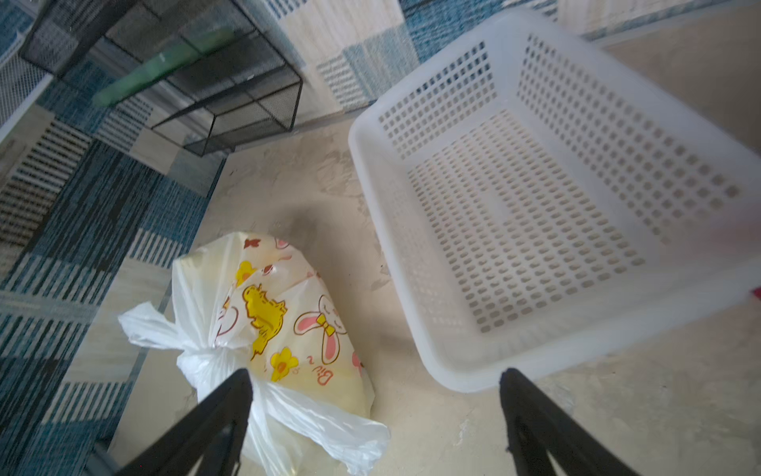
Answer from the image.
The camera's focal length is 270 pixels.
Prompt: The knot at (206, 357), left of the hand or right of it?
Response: left

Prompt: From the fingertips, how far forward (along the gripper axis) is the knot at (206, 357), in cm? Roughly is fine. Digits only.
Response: 11

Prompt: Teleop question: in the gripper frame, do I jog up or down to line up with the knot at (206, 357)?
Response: down

